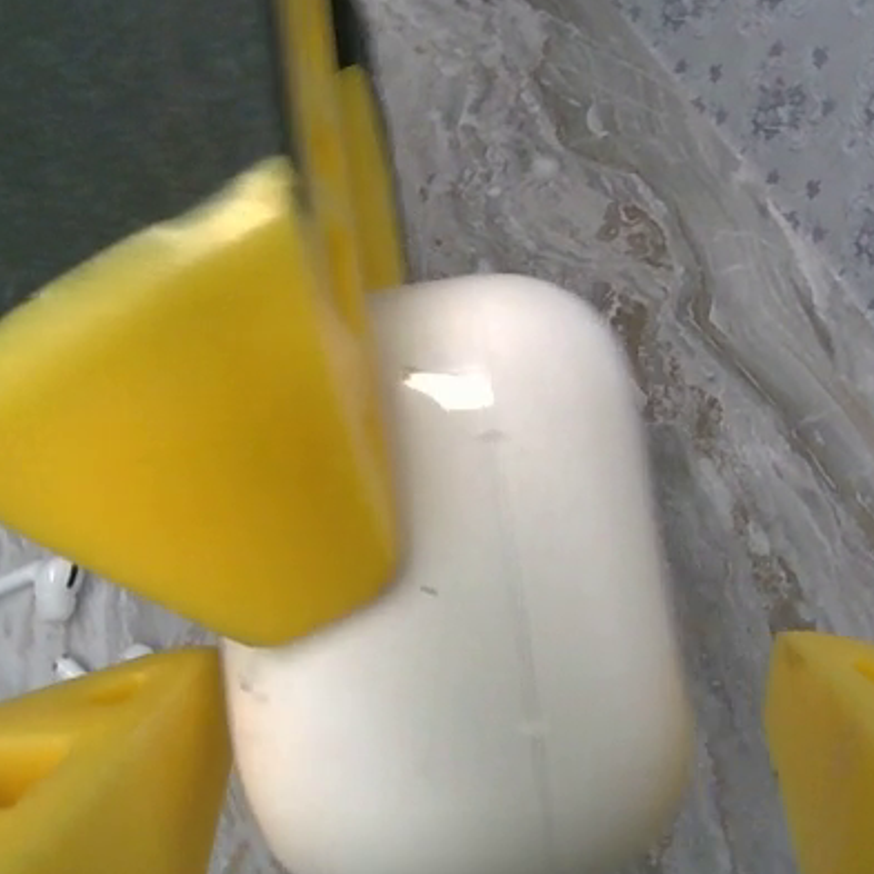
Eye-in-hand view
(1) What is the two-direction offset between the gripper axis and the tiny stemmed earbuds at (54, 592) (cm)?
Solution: Left 14.7 cm / down 12.7 cm.
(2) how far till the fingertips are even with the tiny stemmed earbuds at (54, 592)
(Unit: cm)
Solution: 15.5 cm.
